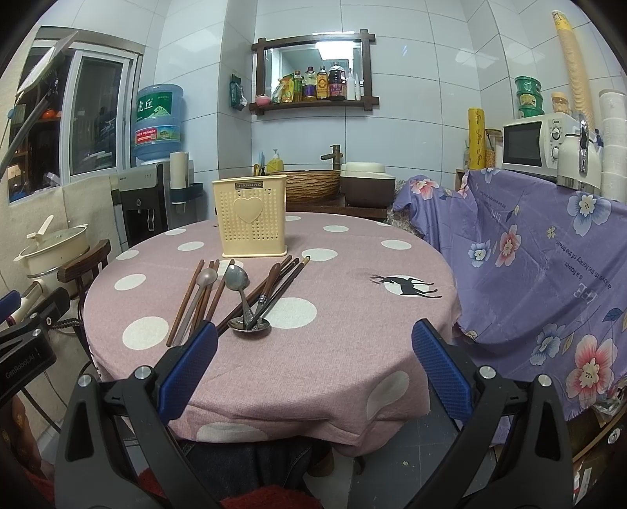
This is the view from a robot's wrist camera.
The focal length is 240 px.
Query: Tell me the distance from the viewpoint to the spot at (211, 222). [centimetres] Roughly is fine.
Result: 77
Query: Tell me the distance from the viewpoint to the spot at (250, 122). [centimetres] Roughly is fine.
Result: 134
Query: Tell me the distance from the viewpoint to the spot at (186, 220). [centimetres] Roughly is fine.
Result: 110
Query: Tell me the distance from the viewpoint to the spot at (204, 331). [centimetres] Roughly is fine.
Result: 9
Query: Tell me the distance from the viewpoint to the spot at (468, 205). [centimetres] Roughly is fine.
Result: 90
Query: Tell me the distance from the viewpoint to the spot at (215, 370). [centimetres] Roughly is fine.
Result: 20
